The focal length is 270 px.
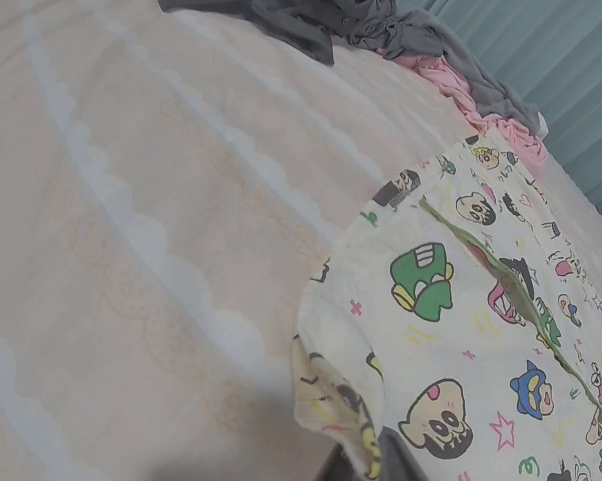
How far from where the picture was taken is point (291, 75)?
242mm

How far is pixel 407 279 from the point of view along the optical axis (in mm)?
139

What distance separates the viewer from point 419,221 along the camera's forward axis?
0.556 feet

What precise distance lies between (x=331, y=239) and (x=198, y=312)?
0.076m

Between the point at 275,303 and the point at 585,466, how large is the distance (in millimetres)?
274

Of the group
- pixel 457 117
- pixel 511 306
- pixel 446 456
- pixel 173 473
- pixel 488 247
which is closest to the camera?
pixel 173 473

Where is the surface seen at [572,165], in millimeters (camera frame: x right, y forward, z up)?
(1343, 950, 468)

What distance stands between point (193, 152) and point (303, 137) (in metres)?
0.076

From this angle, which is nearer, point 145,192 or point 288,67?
point 145,192

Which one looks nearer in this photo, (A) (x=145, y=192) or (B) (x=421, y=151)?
(A) (x=145, y=192)

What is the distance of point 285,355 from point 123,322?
62mm

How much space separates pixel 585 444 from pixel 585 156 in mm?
1542

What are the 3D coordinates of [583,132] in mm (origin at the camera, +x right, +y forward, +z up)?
(1302, 840, 616)

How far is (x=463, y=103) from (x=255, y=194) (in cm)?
46.9

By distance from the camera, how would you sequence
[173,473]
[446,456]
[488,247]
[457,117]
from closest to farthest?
[173,473]
[446,456]
[488,247]
[457,117]

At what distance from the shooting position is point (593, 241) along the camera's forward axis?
1.412 ft

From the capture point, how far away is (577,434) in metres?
0.103

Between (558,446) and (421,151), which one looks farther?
(421,151)

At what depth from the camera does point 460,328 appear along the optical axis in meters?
0.133

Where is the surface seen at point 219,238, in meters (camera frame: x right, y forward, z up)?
(-0.037, 0.125, 0.001)

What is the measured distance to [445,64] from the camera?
42.7 cm

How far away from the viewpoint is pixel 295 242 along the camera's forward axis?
0.137 m

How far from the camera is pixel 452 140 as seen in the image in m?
0.302
